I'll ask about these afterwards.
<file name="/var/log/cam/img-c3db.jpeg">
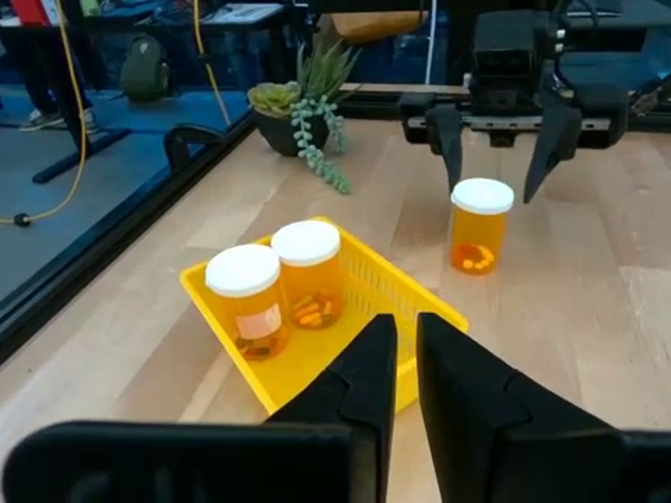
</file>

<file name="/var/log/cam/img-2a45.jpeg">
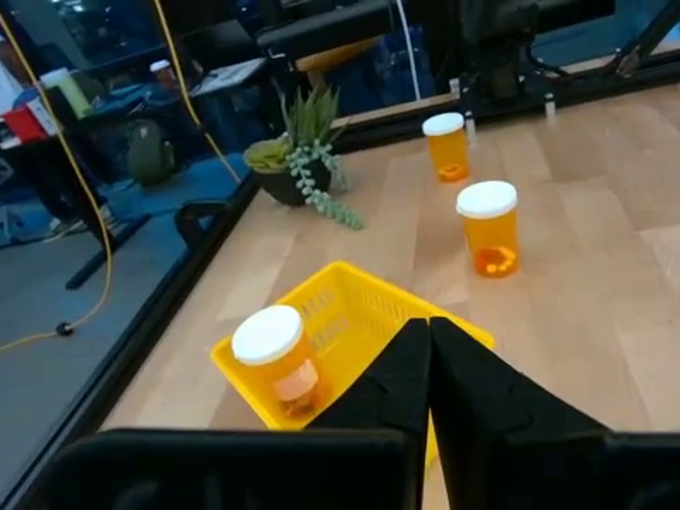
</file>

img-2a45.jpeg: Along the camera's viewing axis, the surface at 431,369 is 8.0 cm out.
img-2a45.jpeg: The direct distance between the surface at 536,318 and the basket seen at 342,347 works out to 14.4 cm.
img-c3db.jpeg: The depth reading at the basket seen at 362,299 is 32.4 cm.
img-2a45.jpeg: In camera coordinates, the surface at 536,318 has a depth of 31.1 cm.
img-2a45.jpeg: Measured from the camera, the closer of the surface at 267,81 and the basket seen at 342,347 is the basket seen at 342,347.
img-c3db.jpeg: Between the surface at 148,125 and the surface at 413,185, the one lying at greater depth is the surface at 148,125.
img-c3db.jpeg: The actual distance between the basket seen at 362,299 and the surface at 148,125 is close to 333.2 cm.
